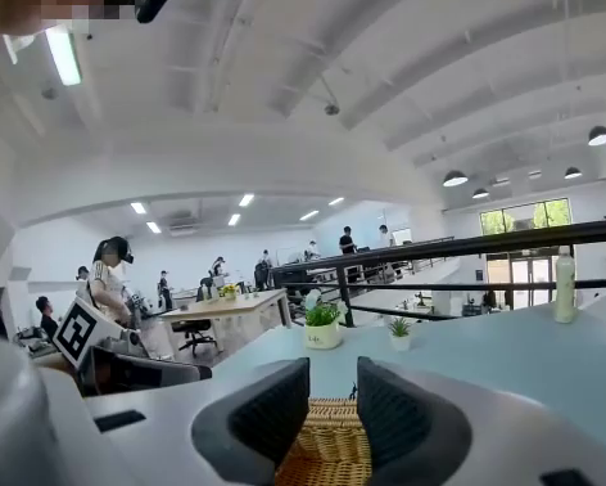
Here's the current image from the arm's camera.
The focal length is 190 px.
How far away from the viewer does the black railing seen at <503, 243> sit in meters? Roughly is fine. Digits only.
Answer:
0.5
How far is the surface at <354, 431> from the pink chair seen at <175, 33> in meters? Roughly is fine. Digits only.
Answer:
pink chair not found
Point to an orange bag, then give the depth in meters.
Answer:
not in the image
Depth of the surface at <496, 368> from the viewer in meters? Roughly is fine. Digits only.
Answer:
0.2
